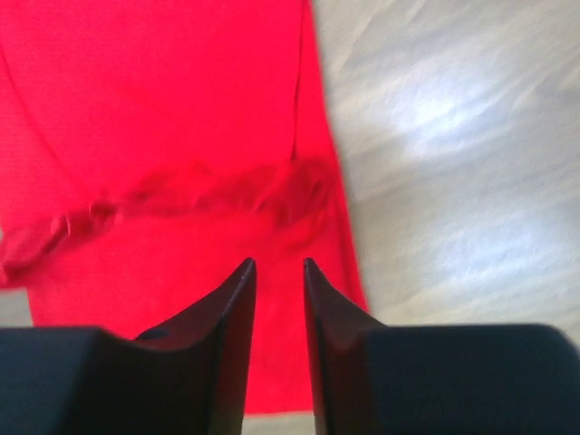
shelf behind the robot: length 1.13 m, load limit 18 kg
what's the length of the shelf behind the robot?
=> the shelf behind the robot is 1.13 m long.
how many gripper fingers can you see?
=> two fingers
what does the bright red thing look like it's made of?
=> it looks like it's made of soft fabric.
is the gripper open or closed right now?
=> the gripper is open, with a gap between its fingertips.
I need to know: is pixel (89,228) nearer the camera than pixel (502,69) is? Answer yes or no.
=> No
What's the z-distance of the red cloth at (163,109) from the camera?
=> 8.7 in
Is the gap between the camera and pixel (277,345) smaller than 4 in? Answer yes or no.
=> No
